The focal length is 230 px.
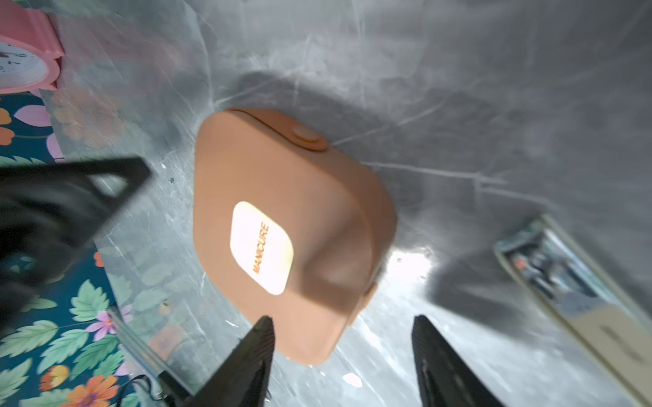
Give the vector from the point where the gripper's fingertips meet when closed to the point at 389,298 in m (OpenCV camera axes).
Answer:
(0.029, -0.005, 0.019)

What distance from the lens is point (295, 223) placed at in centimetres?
8.8

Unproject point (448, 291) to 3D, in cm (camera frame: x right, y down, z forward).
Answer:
(5.1, 3.7, 9.9)

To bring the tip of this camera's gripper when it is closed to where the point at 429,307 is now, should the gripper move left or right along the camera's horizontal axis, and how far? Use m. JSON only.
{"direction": "right", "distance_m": 0.045}

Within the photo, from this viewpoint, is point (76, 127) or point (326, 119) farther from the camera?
point (76, 127)

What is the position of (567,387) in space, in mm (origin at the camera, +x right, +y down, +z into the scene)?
(90, 66, 86)

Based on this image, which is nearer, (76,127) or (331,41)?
(331,41)

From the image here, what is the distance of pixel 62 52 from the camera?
0.754 feet

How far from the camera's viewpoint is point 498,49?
0.230ft

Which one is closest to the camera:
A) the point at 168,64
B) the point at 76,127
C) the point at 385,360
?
the point at 385,360

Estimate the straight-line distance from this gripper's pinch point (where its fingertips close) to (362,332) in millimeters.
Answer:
43

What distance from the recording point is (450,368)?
0.068 meters

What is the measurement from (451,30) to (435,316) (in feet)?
0.349

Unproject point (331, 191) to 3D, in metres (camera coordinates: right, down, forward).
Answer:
(0.001, -0.003, 0.079)

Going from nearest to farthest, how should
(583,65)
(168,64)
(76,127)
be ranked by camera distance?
(583,65)
(168,64)
(76,127)

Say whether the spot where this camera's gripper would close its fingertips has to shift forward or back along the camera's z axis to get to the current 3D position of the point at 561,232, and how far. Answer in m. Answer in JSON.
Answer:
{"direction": "back", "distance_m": 0.021}

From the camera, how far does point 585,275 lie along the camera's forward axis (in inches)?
2.94

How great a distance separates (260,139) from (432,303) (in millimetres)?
100

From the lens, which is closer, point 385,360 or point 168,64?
point 385,360

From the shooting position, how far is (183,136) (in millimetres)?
164

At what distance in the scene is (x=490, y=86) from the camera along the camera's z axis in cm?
7.4

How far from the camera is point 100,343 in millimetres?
472

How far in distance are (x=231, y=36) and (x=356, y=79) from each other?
74 mm

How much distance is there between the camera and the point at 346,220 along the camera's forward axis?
7.9cm

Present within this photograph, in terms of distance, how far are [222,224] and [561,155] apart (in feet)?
0.437

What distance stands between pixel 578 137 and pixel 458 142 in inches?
1.21
